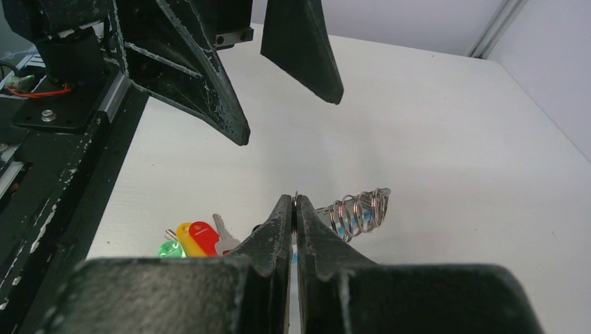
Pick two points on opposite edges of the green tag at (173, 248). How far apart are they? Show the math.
Physical size ≈ 2.0 cm
Edges: (159, 249), (182, 248)
Apparent size = √((182 - 159)² + (249 - 248)²) = 23 px
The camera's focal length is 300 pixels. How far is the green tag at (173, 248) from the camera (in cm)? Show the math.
Depth = focal length × physical size / apparent size = 300 × 2.0 / 23 = 26.1 cm
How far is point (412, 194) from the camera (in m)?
0.374
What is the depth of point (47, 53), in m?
0.332
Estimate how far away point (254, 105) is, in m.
0.425
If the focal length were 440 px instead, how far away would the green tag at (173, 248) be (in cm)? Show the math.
Depth = focal length × physical size / apparent size = 440 × 2.0 / 23 = 38.3 cm
